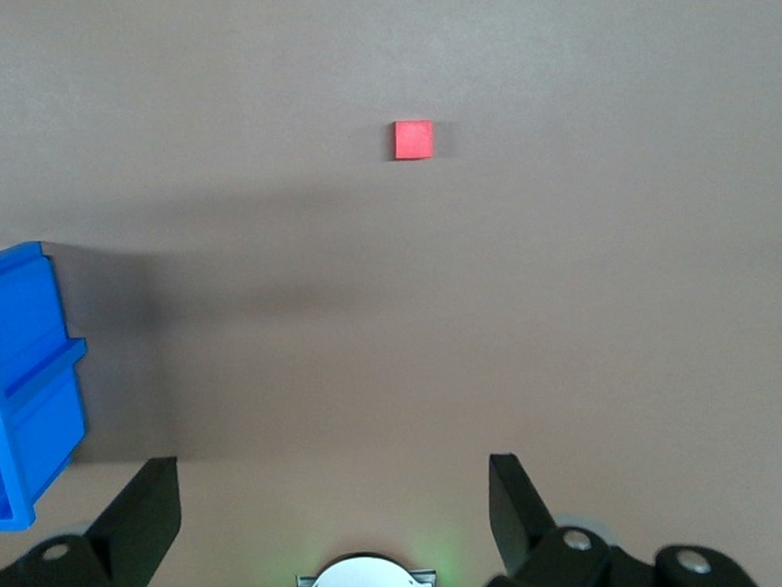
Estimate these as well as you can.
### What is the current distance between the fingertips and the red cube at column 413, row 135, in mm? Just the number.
399

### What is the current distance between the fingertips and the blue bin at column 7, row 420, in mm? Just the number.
443

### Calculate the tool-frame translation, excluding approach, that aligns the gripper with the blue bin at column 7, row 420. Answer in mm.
311 to the left, 107 down

